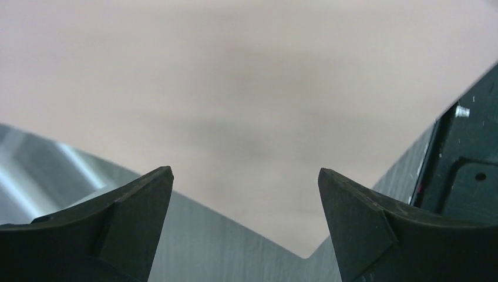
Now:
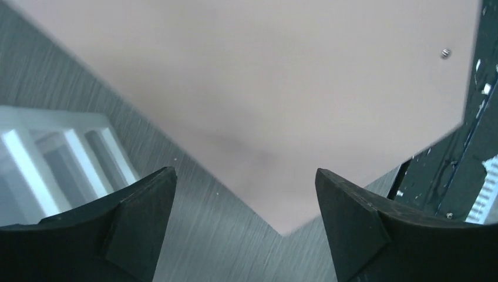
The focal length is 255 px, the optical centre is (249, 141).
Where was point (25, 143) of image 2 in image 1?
out of view
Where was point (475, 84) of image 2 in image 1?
out of view
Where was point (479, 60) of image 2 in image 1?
out of view
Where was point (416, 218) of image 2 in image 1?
on the gripper
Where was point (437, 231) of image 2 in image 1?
on the gripper
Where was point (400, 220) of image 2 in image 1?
on the gripper
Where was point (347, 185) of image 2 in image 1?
on the gripper
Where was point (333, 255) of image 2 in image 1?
on the gripper
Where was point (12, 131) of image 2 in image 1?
out of view
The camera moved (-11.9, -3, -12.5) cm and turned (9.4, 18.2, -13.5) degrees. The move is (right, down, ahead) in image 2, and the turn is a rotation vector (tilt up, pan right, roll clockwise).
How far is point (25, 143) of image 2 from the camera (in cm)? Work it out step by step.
Same point in image 1: out of view, so can't triangulate
Estimated depth ≈ 20.1 cm
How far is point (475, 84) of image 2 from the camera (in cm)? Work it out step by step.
Same point in image 1: out of view, so can't triangulate
Estimated depth ≈ 33.3 cm
